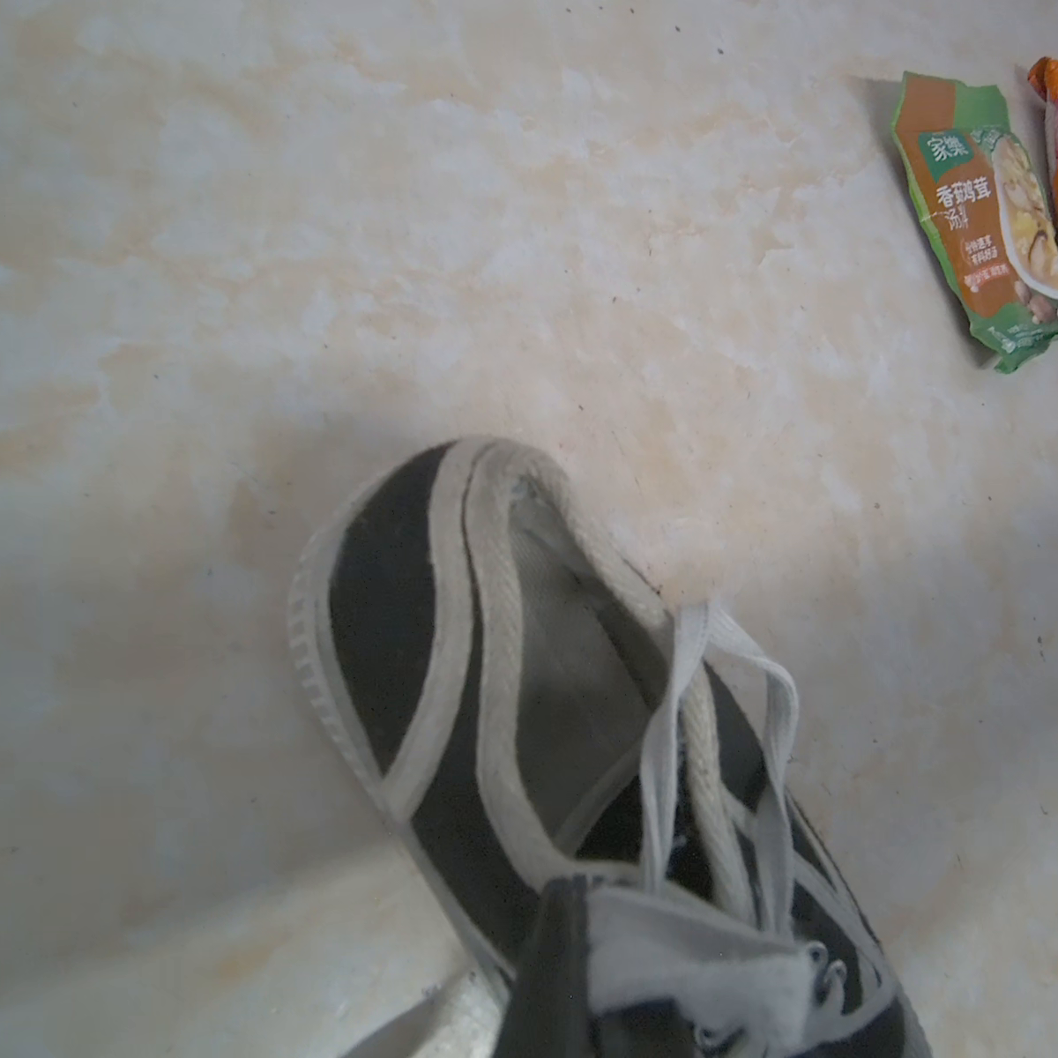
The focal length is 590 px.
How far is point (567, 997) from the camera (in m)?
0.066
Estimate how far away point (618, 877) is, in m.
0.106
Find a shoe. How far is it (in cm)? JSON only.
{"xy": [477, 570], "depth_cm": 13.1}
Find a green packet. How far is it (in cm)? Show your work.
Position in the image: (983, 211)
Edges: (925, 76), (1044, 348)
Size in pixels = sqrt((1044 - 925)^2 + (348 - 76)^2) = 297 px
True size: about 14.5 cm
Depth = focal length * true size / size in pixels = 590 * 14.5 / 297 = 28.8 cm
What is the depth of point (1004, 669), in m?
0.269
